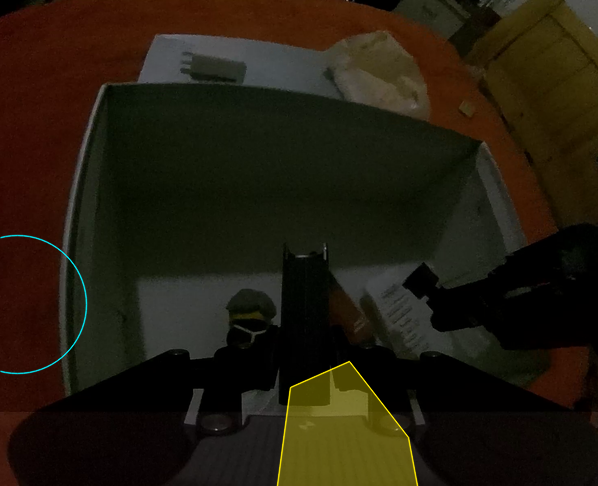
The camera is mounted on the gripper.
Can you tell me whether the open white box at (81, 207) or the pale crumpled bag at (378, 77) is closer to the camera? The open white box, it seems.
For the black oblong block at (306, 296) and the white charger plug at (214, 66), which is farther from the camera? Looks like the white charger plug.
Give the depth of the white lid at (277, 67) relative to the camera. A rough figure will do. Approximately 37 centimeters.
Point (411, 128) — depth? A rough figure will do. Estimated at 25 centimeters.
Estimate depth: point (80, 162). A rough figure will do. About 13 centimeters.
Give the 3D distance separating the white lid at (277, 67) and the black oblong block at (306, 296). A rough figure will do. approx 35 centimeters
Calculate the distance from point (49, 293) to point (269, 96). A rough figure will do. Roughly 25 centimeters in a straight line.
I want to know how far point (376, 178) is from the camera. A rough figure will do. About 32 centimeters from the camera.
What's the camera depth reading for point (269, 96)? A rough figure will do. Point (269, 96) sits about 20 centimeters away.
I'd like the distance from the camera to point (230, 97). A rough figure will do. Around 20 centimeters.
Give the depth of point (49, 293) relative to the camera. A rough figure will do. Close to 20 centimeters.
